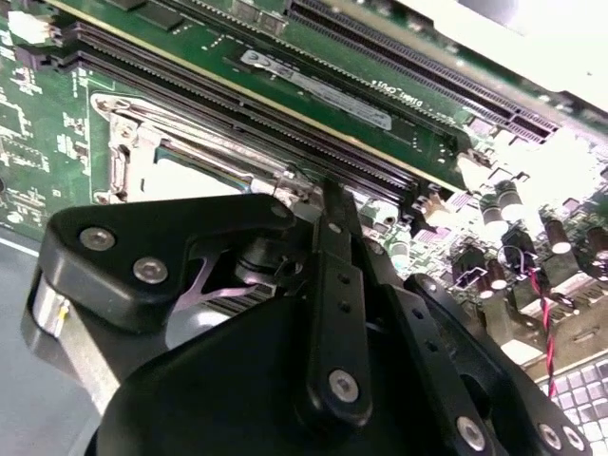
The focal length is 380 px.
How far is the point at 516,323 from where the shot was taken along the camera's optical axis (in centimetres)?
16.0

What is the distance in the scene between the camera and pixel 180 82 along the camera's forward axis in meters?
0.133

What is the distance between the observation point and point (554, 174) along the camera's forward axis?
0.435 ft

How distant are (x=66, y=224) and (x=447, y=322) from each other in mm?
97

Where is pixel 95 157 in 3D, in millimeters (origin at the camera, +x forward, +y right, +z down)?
(170, -94, -31)

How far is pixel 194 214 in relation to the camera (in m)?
0.093

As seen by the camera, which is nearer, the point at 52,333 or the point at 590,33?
the point at 590,33

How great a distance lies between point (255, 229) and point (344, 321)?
0.126 ft

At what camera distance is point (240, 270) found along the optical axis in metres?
0.111

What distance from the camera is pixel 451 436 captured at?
6.1 centimetres

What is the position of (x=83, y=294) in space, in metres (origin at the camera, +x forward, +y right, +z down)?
(0.069, -0.040, 0.013)

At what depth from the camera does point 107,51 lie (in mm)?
133

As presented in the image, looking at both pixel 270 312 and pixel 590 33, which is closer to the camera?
pixel 590 33

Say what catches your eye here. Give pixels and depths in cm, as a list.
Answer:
- cpu (191,175): 15.6 cm

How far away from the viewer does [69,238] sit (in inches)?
2.73

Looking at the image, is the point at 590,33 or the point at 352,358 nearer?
the point at 590,33

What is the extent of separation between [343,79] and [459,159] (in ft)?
0.147

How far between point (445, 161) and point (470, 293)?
9.2 centimetres
